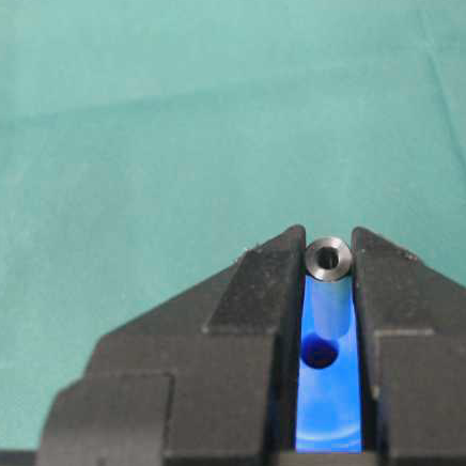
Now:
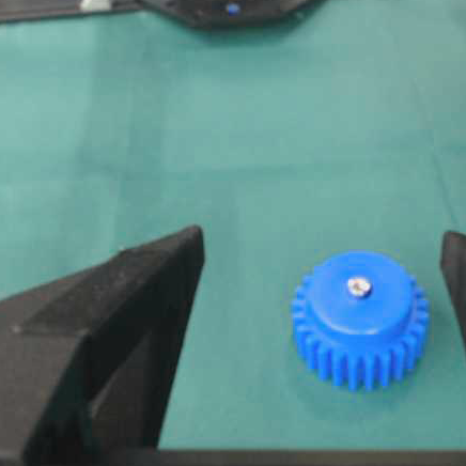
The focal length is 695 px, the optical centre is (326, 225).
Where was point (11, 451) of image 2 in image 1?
on the gripper
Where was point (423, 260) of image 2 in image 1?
[421, 240]
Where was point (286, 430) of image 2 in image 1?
out of view
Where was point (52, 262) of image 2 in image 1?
out of view
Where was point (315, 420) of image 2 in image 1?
out of view
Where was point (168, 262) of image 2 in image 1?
on the gripper
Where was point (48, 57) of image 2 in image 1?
out of view
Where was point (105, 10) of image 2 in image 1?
out of view
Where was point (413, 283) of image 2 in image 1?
hidden
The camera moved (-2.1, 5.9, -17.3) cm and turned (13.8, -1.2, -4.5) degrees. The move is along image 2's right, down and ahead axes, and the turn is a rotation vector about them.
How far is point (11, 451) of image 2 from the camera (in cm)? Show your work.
Same point in image 1: it moves with the camera, so can't triangulate
Depth ≈ 7.8 cm
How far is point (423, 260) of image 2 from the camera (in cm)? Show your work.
Same point in image 1: (421, 240)
Lens distortion: small
With the camera's turn undone = (421, 240) rotated by (-13.8, 1.2, 4.5) degrees = (431, 420)
Shift in y = 420 - 260 = 160 px
Pixels from centre = 420 - 225 = 195 px
Depth = (focal length · move down - pixels from centre · move ahead) / shift = (695 · 5.9 - 195 · (-17.3)) / 160 = (4100.5 - (-3373.5)) / 160 = 7474 / 160 = 46.7 cm
